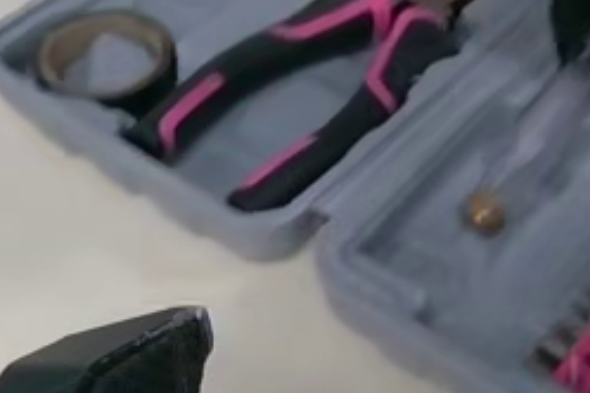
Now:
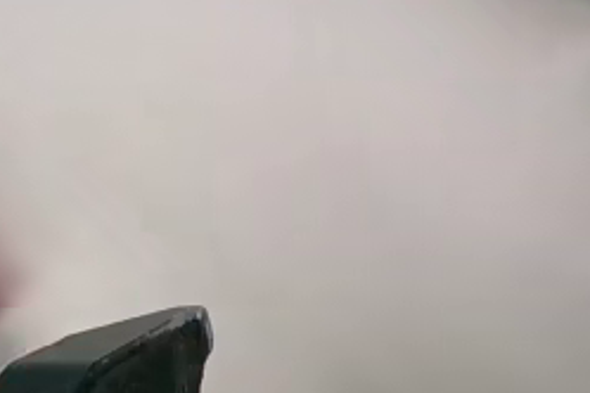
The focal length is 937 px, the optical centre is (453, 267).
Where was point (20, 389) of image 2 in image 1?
on the gripper
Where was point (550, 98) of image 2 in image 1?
hidden
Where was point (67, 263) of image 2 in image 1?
out of view
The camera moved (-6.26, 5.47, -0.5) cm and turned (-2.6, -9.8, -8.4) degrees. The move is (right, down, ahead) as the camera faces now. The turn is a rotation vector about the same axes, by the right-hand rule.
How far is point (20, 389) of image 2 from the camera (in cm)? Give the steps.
Match in image 1: it moves with the camera, so can't triangulate
Depth: about 7.2 cm
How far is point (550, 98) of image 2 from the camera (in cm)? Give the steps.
Match in image 1: hidden, so can't triangulate
Depth: about 24.3 cm
